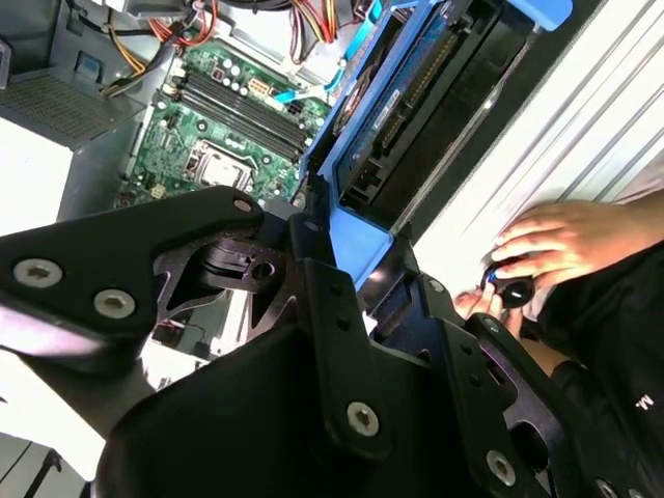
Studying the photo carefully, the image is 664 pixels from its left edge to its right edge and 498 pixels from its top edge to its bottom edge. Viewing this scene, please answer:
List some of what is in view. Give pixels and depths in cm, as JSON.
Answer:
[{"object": "disk", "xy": [414, 114], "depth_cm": 13.4}]

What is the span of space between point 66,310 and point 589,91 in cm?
52.4

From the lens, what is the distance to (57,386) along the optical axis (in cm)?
6.0

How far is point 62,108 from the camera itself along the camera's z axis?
1.114ft

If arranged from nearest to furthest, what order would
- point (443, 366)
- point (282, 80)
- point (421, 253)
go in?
point (443, 366) → point (282, 80) → point (421, 253)

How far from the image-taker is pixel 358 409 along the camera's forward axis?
0.216 ft

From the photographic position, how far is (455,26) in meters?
0.123

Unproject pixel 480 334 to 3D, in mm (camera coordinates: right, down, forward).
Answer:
(43, 25, 117)

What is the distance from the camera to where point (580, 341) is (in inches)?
28.89

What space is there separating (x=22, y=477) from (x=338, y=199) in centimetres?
146.5

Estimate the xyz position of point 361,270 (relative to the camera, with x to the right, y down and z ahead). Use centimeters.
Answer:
(1.1, 0.8, 14.1)

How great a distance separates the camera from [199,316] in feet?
1.405

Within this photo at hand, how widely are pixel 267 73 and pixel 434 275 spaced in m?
0.329

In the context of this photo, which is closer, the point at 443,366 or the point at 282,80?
the point at 443,366

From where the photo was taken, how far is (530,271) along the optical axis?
0.491 m

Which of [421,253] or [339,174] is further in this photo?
[421,253]

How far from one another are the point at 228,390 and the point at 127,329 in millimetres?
18

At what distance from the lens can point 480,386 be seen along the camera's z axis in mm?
85
